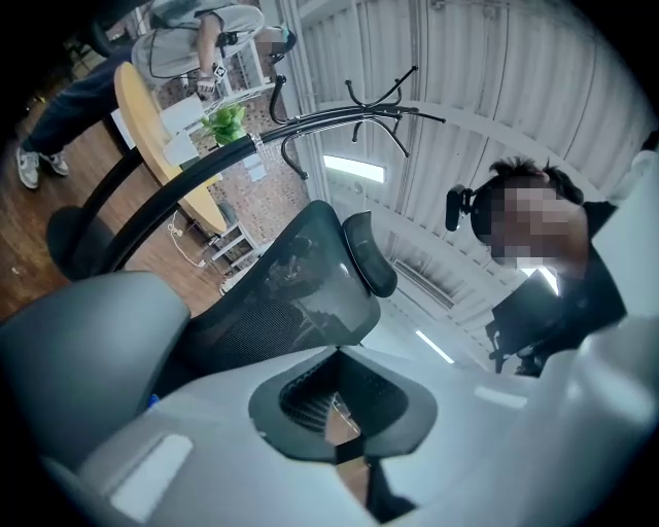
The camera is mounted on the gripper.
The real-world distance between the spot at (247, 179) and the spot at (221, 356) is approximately 2.75m.
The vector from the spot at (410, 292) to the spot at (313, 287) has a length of 2.84m.
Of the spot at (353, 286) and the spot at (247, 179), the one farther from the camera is the spot at (247, 179).
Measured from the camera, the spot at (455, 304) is 2.36m away.
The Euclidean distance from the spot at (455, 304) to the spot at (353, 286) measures 2.91m.
